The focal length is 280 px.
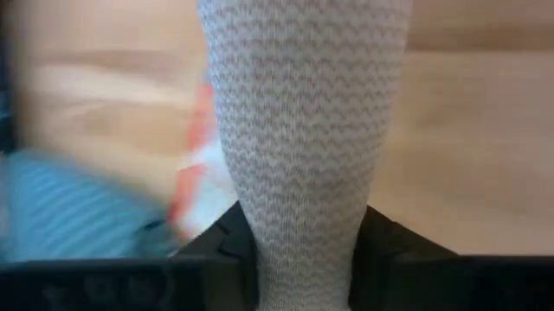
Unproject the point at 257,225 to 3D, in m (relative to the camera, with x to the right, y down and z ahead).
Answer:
(-0.005, 0.017, 0.070)

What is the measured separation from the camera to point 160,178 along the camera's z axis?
231mm

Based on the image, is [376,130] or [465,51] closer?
[376,130]

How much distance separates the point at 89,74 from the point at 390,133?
258 mm

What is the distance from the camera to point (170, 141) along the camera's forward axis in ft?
0.720

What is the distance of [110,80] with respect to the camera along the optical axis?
239 millimetres

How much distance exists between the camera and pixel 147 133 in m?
0.230

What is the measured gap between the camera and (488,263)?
0.039 m

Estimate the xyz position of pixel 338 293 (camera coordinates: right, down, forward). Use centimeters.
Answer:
(1.8, 3.8, 7.9)

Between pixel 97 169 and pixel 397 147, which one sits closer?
pixel 397 147

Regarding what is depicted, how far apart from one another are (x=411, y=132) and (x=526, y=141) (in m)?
0.045

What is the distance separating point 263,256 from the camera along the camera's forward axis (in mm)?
72

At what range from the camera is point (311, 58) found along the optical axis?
0.055 m

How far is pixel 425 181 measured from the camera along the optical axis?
14.1cm

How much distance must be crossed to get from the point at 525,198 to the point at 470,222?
0.024 metres

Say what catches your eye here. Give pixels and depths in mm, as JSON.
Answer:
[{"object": "white woven roll", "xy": [302, 112], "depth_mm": 59}]

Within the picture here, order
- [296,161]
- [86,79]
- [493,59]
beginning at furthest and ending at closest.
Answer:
[86,79]
[493,59]
[296,161]

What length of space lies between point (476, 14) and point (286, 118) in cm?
11.7
